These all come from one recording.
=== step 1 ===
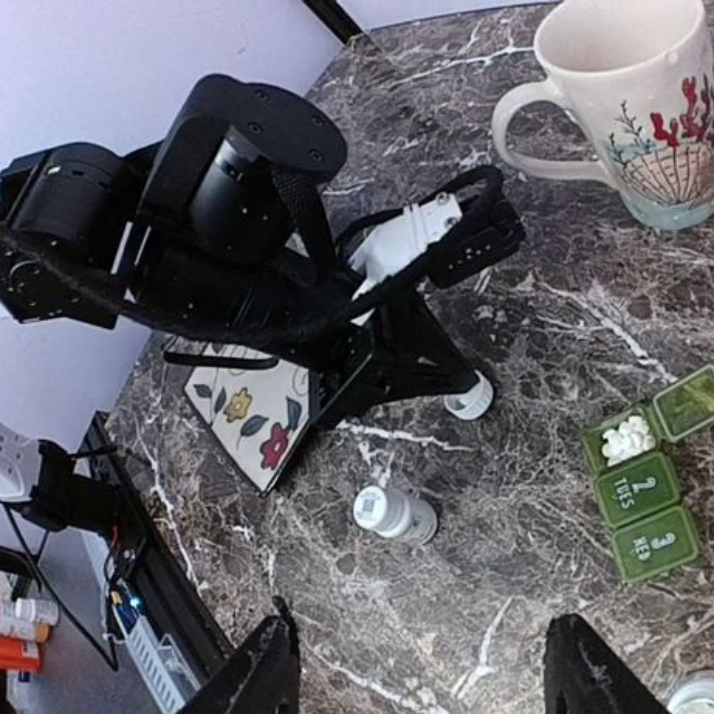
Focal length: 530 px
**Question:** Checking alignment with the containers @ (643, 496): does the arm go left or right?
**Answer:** Confirmed: right.

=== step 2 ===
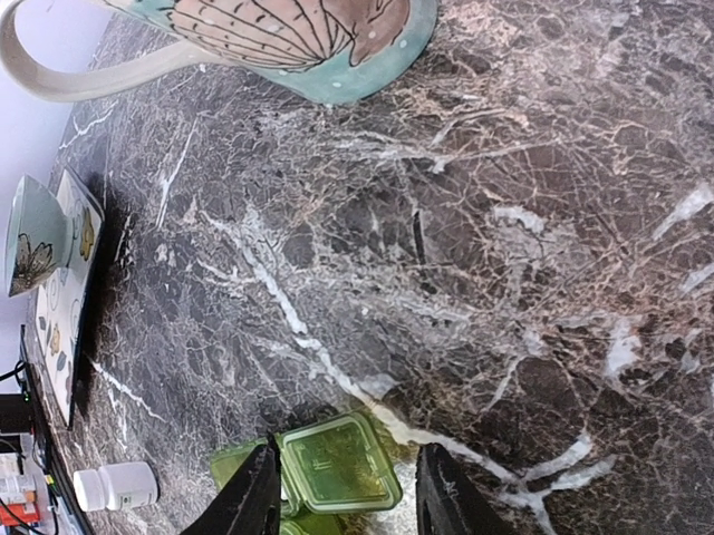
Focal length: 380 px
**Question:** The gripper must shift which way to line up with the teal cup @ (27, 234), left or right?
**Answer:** Left, no doubt.

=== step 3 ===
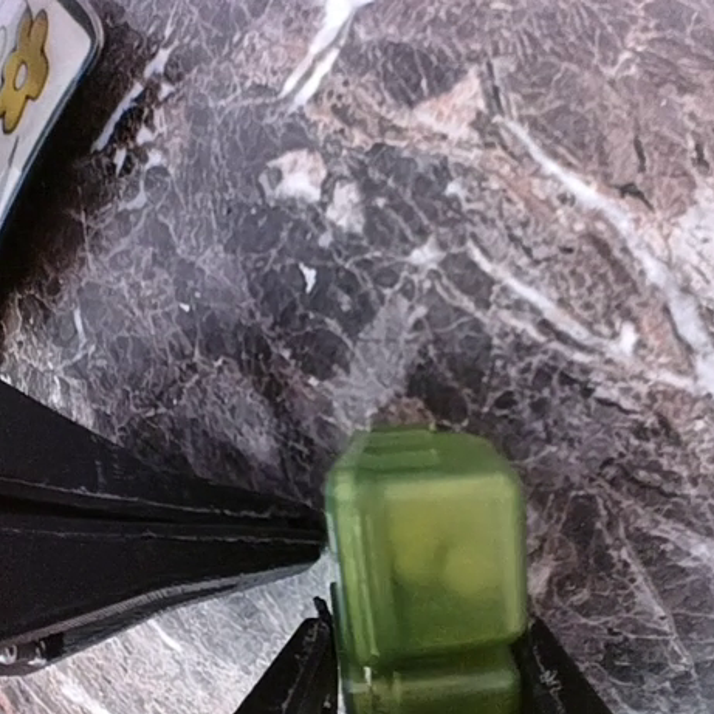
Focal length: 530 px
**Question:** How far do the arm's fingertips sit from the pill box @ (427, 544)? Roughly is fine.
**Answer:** Around 4 cm to the pill box @ (427, 544).

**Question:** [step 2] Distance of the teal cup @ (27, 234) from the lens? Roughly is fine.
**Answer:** It's roughly 25 cm from the lens.

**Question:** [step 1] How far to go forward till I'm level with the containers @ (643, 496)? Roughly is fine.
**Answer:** 13 cm along the approach axis.

